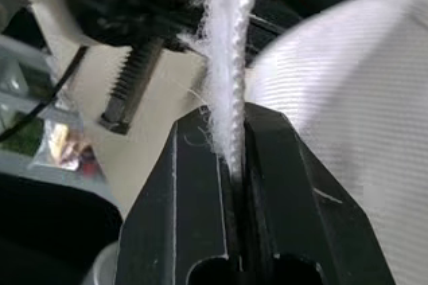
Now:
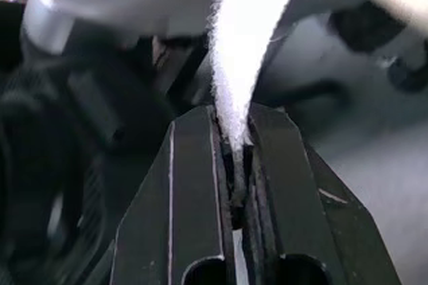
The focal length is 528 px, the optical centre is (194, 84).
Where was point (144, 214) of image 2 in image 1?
on the gripper
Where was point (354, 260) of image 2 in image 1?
on the gripper
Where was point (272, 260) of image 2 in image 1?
on the gripper
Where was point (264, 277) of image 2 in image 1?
on the gripper
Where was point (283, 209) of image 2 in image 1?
on the gripper
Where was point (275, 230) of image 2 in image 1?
on the gripper
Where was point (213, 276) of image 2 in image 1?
on the gripper
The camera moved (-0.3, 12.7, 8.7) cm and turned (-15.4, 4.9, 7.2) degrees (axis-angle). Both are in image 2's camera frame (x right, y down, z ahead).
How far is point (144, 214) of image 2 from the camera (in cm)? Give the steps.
Same point in image 1: it moves with the camera, so can't triangulate
Depth by eye: about 7.1 cm
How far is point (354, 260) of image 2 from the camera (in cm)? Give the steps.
Same point in image 1: it moves with the camera, so can't triangulate
Depth by eye: about 6.4 cm
